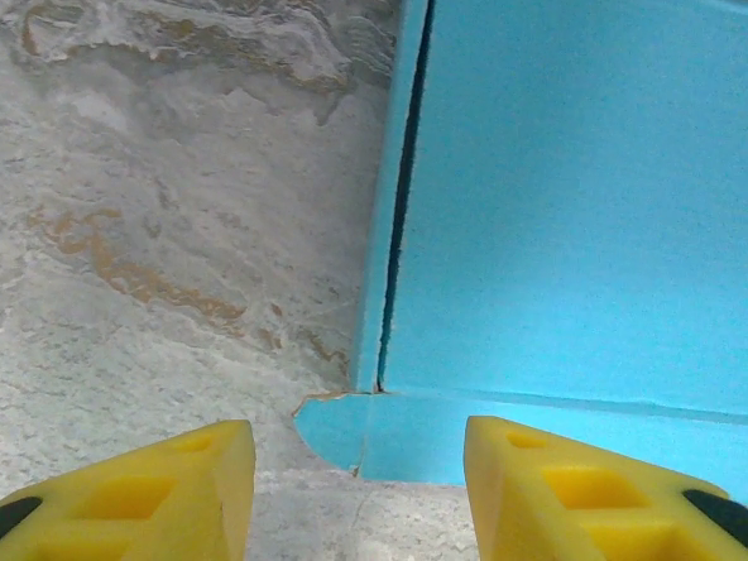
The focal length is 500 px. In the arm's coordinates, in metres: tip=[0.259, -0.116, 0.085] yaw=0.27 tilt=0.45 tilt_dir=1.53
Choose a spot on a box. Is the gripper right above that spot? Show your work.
Box: pixel (555, 286)
Spot straight below the gripper: (324, 360)
Error right in the image ≈ 0.069 m
Error up in the image ≈ 0.025 m
Image right, in the arm's axes = (cos(yaw), sin(yaw)) = (cos(0.27), sin(0.27)) = (0.964, 0.267)
Image up, in the arm's axes = (-sin(yaw), cos(yaw)) = (-0.267, 0.964)
Move = error right * image right + error up * image up = 0.069 * (0.964, 0.267) + 0.025 * (-0.267, 0.964) = (0.060, 0.043) m
Target = tip + move = (0.259, -0.116) + (0.060, 0.043) = (0.319, -0.073) m
Distance to move = sqrt(0.060^2 + 0.043^2) = 0.074 m
Lined up (within 0.02 m)? 0.074 >= 0.02, so no
